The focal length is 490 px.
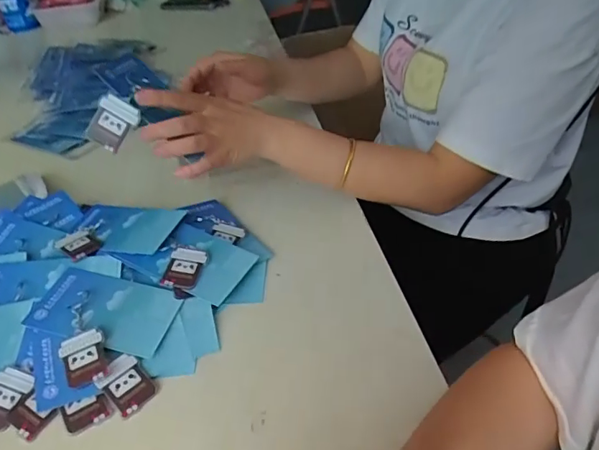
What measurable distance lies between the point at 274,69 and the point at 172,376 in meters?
0.485

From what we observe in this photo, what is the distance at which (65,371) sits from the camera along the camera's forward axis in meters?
0.442

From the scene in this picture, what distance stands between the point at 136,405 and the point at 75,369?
0.217 ft

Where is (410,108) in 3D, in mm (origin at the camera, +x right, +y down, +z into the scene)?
(163, -171, 725)

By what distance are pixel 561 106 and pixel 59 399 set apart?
61.0 centimetres

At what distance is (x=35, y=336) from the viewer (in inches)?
18.74

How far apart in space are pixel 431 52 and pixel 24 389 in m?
0.634

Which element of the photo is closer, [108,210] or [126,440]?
[126,440]

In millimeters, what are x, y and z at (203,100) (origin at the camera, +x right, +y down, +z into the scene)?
(-105, -136, 539)

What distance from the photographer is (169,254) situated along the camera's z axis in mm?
545

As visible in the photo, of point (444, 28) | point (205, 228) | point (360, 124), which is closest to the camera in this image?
point (205, 228)

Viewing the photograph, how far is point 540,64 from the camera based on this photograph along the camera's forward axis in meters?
0.571

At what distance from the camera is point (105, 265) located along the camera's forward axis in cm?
54.0

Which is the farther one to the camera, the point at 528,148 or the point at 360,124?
the point at 360,124

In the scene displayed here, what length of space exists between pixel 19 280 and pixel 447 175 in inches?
20.07

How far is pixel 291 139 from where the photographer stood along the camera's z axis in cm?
59.9

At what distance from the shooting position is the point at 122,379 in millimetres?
443

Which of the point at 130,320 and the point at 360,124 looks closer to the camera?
the point at 130,320

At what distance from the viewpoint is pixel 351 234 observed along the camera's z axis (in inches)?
24.59

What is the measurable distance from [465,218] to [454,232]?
0.030m

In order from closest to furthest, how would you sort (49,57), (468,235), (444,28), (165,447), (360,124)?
(165,447)
(444,28)
(468,235)
(360,124)
(49,57)

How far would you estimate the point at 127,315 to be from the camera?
49.2 centimetres

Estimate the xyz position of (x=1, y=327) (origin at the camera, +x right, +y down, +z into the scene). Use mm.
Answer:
(-292, 100, 482)
